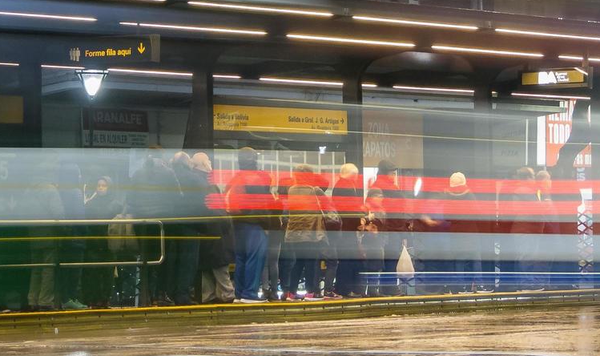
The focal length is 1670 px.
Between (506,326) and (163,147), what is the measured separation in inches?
154

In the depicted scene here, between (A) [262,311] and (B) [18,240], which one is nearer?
(B) [18,240]

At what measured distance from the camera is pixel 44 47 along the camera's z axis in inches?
578

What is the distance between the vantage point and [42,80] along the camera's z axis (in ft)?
48.6

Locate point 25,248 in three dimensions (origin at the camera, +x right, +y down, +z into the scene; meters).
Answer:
(-2.51, 0.64, 15.54)

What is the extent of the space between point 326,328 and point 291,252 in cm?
309

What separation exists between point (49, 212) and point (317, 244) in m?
5.30

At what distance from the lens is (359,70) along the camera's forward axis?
1703 cm

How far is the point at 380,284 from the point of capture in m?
20.5

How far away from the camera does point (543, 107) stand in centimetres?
1876

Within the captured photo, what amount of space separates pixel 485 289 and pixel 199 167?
19.2ft

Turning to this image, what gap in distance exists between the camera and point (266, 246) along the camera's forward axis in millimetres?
19709

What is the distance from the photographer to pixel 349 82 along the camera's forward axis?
17020 mm

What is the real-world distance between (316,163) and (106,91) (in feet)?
11.4

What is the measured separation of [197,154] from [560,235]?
6.59 m

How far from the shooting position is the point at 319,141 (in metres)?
17.5

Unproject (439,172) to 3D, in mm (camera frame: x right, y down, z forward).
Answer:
(1573, -59, 18794)

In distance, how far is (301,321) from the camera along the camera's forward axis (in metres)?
18.6

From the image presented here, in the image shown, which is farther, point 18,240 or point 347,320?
point 347,320

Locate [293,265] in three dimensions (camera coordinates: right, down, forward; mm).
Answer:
(-76, 1062, 20262)

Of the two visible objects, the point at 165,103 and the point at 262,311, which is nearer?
the point at 165,103
